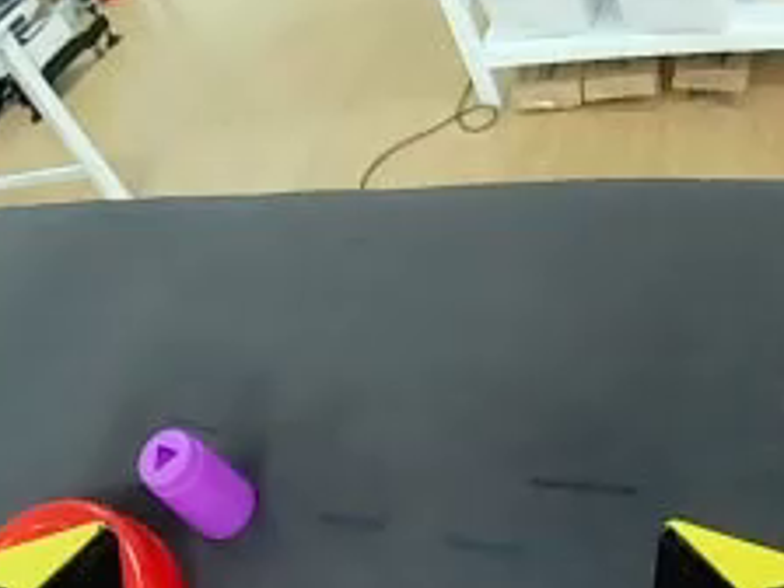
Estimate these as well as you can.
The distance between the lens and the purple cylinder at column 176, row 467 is 31 cm.
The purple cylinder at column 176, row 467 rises 5 cm from the work surface.
